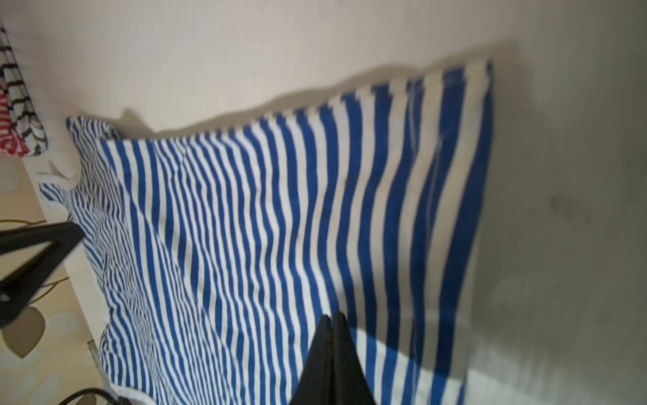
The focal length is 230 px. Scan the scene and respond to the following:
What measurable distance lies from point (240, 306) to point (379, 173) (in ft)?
0.404

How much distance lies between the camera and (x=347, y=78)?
0.075 m

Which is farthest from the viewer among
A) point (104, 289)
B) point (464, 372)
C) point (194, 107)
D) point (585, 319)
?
point (104, 289)

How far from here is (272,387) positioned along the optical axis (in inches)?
2.32

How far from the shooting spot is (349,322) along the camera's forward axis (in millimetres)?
105

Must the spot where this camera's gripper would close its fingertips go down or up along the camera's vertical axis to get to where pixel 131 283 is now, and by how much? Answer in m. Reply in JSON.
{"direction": "down", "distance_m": 0.034}

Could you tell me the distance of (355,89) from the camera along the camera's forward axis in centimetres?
7.5

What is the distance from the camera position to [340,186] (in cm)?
8.7

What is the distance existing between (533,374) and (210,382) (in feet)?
0.785

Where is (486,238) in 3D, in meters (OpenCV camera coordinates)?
(0.047, 0.011, 0.068)

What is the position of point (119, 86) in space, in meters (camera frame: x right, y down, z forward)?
(-0.144, -0.070, 0.154)

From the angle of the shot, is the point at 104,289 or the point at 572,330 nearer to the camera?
the point at 572,330

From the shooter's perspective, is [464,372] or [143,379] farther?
[143,379]

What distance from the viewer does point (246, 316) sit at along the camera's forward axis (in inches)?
5.67

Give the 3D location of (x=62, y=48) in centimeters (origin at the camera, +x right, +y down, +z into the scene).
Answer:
(-22.4, -11.6, 18.9)

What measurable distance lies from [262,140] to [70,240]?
23.3cm

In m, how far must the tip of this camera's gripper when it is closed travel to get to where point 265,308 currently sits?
0.054

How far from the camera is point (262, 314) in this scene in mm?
135

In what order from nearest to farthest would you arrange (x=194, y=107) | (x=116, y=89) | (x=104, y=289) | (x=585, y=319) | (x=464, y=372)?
(x=585, y=319)
(x=464, y=372)
(x=194, y=107)
(x=116, y=89)
(x=104, y=289)

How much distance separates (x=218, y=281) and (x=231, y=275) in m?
0.018

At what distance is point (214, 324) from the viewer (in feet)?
0.545

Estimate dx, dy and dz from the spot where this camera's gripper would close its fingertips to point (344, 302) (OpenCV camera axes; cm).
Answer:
(0.8, -0.5, 0.9)

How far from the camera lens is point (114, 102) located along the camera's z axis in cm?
16.3

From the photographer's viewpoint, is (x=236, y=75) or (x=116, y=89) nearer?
(x=236, y=75)

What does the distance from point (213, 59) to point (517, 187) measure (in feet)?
0.410

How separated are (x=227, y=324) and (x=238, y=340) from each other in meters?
0.012

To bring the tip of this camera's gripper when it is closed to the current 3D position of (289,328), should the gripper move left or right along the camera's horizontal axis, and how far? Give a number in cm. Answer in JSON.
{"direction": "left", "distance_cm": 2.2}
